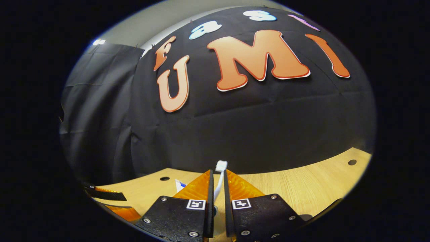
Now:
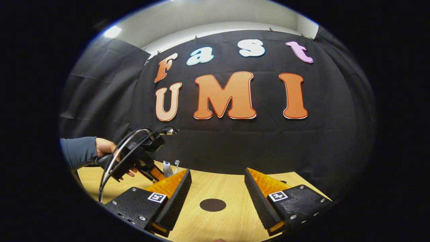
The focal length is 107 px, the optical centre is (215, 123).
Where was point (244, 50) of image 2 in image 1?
[254, 17]
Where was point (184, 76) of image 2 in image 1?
[190, 50]
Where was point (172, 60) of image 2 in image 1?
[171, 43]
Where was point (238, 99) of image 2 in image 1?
[279, 55]
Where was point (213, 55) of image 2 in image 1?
[221, 24]
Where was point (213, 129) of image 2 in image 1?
[255, 101]
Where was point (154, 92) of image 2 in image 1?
[155, 81]
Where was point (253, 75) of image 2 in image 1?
[280, 32]
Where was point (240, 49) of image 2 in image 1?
[248, 16]
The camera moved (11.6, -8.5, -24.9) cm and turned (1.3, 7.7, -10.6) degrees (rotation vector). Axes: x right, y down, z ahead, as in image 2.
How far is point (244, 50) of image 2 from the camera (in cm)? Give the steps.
Match in image 1: (254, 17)
Lens distortion: too large to triangulate
Depth by eye: about 55.4 cm
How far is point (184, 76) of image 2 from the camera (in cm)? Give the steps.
Match in image 1: (190, 50)
Lens distortion: too large to triangulate
Depth by eye: about 68.9 cm
